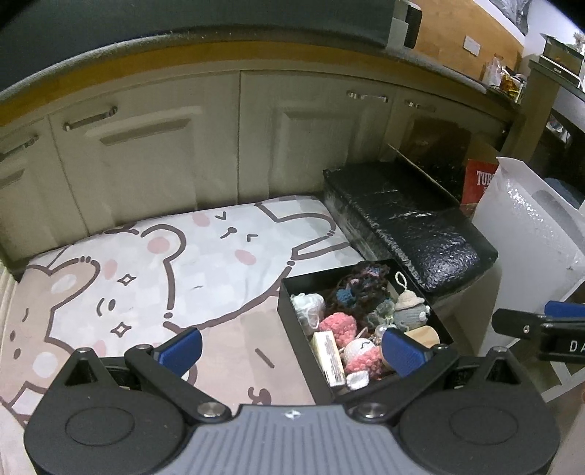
What's the camera's distance to the surface at <414, 103>, in meters? Round it.
About 0.52m.

I want the depth gap: how far behind the surface at <287, 114> is the surface at <462, 345>, in meters? Round it.
About 0.12m.

Quick one: the surface at <206, 195> or the surface at <185, 444>, which is farther out from the camera?
The surface at <206, 195>.

Where along the depth axis is the surface at <191, 60>, counting from the camera, in meters? Round it.
About 0.30m.

Let me know whether the surface at <177, 189> is farther from the camera than 0.95m. Write 1 for yes and 0 for no.
0

In three-dimensional space, how far apart are the surface at <177, 189> and the surface at <191, 60>, in meters? Round it.
About 0.26m.

What is the distance between the surface at <185, 444> and the surface at <462, 345>, measured point to point, in meters? Round it.
About 0.73m.

Give an estimate of the distance between the surface at <287, 114> and the surface at <414, 103>. In meters, please. Round it.
About 0.32m.

